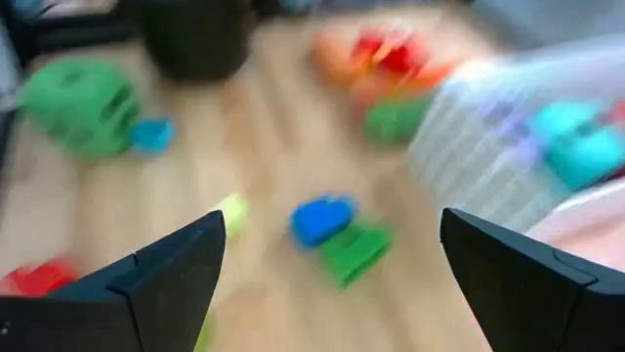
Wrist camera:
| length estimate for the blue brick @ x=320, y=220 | 6.4 cm. |
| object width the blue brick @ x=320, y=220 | 3.8 cm. |
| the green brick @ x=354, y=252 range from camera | 27.7 cm. |
